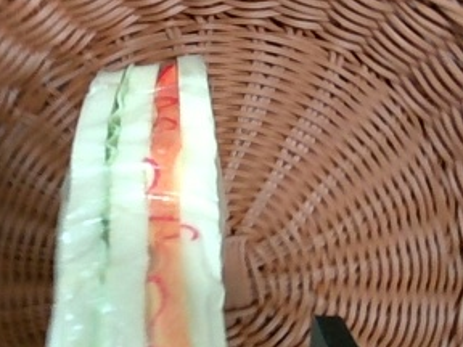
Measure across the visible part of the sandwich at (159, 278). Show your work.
Physical size ≈ 4.9 cm
Opposite edges: (55, 278), (222, 278)
Size in the image = 222 - 55 = 167 px
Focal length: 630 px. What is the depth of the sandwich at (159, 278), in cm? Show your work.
Distance = focal length · physical size / size in the image = 630 · 4.9 / 167 = 18.5 cm
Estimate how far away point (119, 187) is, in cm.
20.3
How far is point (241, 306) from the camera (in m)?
0.267
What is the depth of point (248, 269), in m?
0.266
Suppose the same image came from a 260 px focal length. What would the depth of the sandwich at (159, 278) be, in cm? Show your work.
Distance = focal length · physical size / size in the image = 260 · 4.9 / 167 = 7.6 cm
